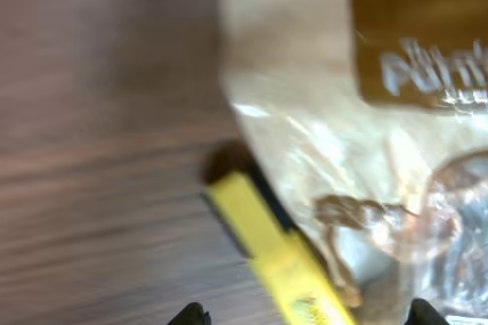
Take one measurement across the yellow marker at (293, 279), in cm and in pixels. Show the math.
Physical span ≈ 2.4 cm
Opposite edges: (271, 294), (318, 264)
Span in the image = √((318 − 271)² + (294 − 264)²) = 56 px
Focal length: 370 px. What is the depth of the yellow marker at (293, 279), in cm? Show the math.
Depth = focal length × physical span / span in the image = 370 × 2.4 / 56 = 15.9 cm
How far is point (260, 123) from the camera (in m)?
0.131
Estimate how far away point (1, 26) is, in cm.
12.2
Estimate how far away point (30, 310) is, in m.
0.166
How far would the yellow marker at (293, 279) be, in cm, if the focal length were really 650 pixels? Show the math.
Depth = focal length × physical span / span in the image = 650 × 2.4 / 56 = 27.9 cm
